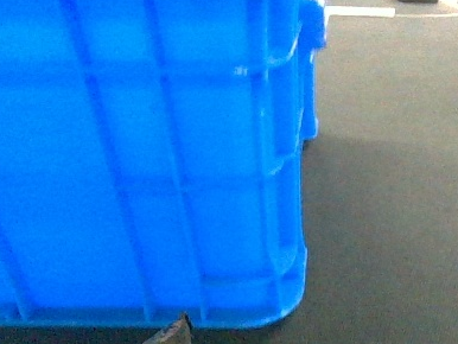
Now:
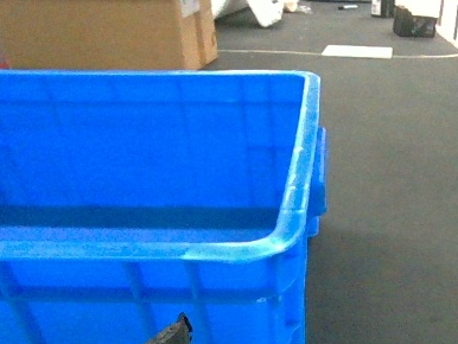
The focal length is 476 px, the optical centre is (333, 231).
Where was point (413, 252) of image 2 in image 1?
[423, 156]
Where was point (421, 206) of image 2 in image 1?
[430, 122]
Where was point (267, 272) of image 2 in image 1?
[249, 26]
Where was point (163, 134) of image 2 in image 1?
hidden
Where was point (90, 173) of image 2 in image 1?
hidden
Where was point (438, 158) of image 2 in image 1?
[446, 87]
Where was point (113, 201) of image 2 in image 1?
hidden
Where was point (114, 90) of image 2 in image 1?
out of view
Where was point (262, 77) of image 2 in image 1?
out of view
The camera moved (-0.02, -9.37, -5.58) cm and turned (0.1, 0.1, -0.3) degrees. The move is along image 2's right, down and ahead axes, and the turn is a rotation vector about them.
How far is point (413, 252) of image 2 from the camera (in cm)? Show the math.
Match in image 1: (423, 156)
Lens distortion: small
With the camera's turn undone = (423, 156) rotated by (-0.1, -0.1, 0.3) degrees = (423, 157)
Shift in y = 157 - 252 = -95 px
Pixels from centre = 157 - 231 = -74 px
Depth = (focal length × move down - pixels from centre × move ahead) / shift = (476 × (-9.37) - (-74) × (-5.58)) / (-95) = (-4460.12 - 412.92) / (-95) = -4873.04 / (-95) = 51.3 cm
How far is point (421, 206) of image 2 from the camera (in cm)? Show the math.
Match in image 1: (430, 122)
Lens distortion: small
With the camera's turn undone = (430, 122) rotated by (-0.1, -0.1, 0.3) degrees = (430, 123)
Shift in y = 123 - 206 = -83 px
Pixels from centre = 123 - 231 = -108 px
Depth = (focal length × move down - pixels from centre × move ahead) / shift = (476 × (-9.37) - (-108) × (-5.58)) / (-83) = (-4460.12 - 602.64) / (-83) = -5062.76 / (-83) = 61.0 cm
